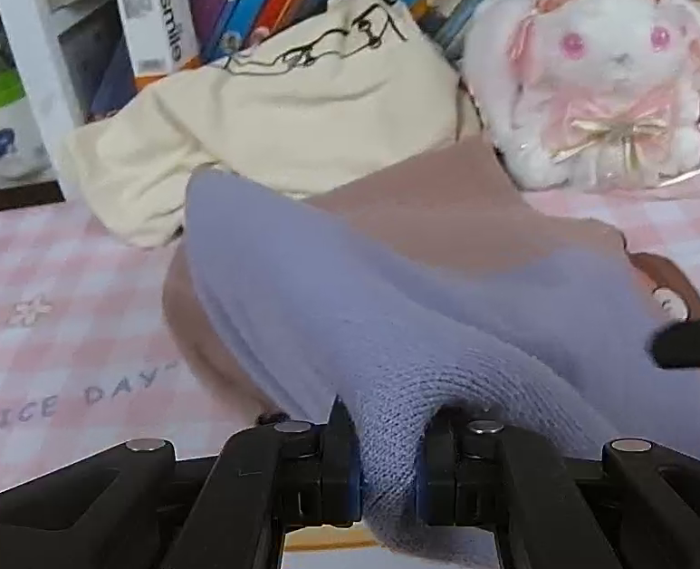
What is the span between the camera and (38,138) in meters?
0.639

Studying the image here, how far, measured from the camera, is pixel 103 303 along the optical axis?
0.462 metres

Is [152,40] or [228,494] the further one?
[152,40]

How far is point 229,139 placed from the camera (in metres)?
0.520

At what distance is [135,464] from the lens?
9.0 cm

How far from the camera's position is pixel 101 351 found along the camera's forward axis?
1.379 feet

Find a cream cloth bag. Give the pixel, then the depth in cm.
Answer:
(283, 114), 52.2 cm

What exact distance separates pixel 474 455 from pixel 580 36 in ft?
1.289

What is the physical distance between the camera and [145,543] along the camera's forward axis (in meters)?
0.079

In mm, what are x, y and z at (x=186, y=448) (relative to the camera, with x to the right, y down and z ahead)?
(-87, 87, 346)

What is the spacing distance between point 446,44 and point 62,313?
0.376 meters

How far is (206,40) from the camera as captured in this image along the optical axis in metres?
0.584

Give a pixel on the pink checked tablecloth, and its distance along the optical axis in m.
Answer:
(29, 332), 0.446 m

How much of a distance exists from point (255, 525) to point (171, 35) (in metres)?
0.533

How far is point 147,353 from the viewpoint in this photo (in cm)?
41.2

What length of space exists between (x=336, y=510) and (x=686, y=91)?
45.4 centimetres

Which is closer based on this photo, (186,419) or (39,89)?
(186,419)

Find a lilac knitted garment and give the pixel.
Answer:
(438,315)

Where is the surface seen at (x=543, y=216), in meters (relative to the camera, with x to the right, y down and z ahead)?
(0.133, -0.046, 0.450)

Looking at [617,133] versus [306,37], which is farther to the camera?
[306,37]

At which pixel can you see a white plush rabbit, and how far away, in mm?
(609, 80), 425 mm
